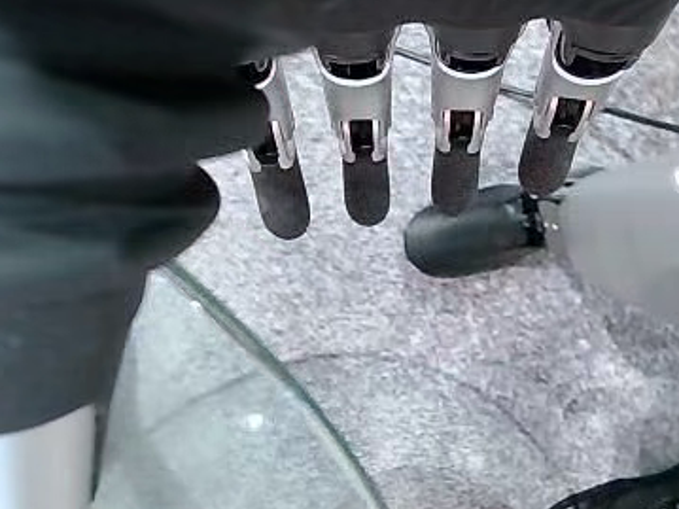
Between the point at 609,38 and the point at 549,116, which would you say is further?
the point at 549,116

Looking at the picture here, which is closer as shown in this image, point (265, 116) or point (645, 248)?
point (265, 116)

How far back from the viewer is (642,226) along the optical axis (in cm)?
26.3

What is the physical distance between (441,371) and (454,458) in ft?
0.30

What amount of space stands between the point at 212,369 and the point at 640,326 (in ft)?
1.38

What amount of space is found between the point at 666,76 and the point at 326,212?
0.33 meters

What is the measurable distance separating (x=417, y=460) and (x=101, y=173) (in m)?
0.58

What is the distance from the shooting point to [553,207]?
51.0cm

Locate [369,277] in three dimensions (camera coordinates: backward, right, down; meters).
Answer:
(-0.575, 0.029, 0.022)

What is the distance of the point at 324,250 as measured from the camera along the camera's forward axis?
578 millimetres

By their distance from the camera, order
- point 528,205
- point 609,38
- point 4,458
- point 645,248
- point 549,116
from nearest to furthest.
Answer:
point 4,458 < point 609,38 < point 549,116 < point 645,248 < point 528,205

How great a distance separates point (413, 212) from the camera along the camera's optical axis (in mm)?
567

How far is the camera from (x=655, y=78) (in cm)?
54.0

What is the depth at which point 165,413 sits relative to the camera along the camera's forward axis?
2.013 feet

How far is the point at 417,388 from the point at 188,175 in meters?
0.54

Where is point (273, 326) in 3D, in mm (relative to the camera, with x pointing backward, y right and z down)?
(-590, -64, 71)

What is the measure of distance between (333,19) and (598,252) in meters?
0.28

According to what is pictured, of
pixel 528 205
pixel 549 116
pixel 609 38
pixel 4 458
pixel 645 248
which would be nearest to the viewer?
pixel 4 458

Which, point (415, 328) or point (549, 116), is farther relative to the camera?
point (415, 328)

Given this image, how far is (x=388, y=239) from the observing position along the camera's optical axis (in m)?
0.57

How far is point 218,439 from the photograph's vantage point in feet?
1.99

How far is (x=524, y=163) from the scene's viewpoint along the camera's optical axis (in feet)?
0.51

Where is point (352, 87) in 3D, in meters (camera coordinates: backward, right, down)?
(-0.135, 0.003, -0.035)
